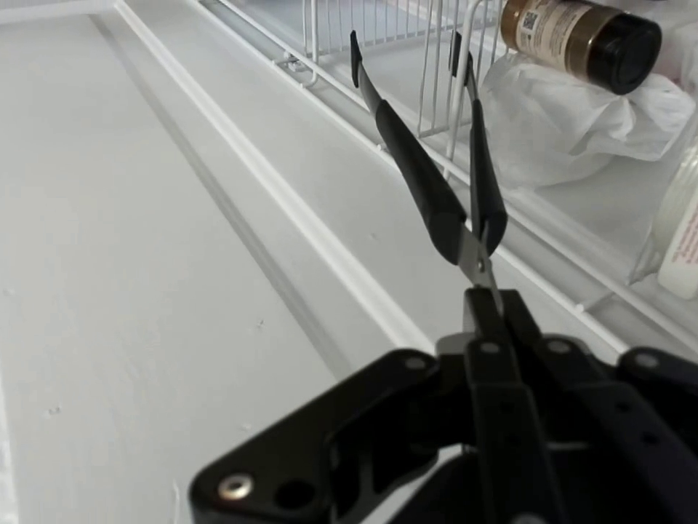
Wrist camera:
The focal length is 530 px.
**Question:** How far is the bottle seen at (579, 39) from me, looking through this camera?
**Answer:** Approx. 12.8 inches

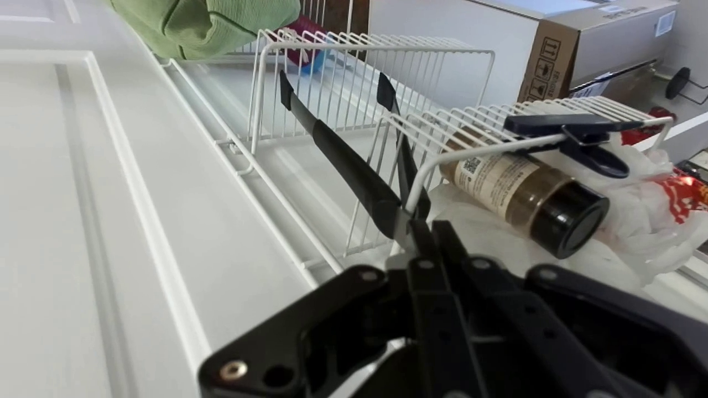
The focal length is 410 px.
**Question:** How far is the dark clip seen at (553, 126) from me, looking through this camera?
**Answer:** Approx. 9.6 inches

